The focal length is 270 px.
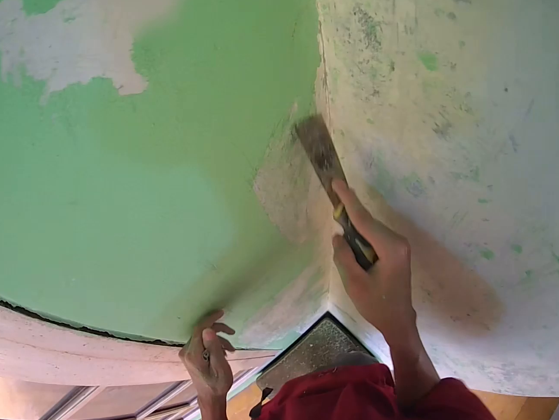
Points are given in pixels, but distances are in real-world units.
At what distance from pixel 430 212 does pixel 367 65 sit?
148 millimetres

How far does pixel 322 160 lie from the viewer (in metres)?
0.239

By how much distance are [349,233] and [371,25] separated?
0.604ft

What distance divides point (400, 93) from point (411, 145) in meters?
0.046

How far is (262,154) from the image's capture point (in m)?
0.220

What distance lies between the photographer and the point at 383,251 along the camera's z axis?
22.4 centimetres

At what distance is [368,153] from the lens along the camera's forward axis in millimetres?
244

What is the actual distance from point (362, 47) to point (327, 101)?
0.257 feet

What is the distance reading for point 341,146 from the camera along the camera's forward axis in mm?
271

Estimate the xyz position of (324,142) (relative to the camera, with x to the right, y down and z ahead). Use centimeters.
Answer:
(4.2, -6.2, 23.9)

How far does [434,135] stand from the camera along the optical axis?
16.5 centimetres

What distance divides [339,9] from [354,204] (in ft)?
0.540

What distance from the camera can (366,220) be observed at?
0.229 metres

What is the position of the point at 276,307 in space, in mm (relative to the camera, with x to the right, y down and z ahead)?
(-4, 216, 563)

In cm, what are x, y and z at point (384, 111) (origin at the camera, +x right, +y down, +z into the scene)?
(8.4, -7.8, 18.9)

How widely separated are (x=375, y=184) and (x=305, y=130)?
0.100m

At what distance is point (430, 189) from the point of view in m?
0.207

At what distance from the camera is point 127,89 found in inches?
4.27
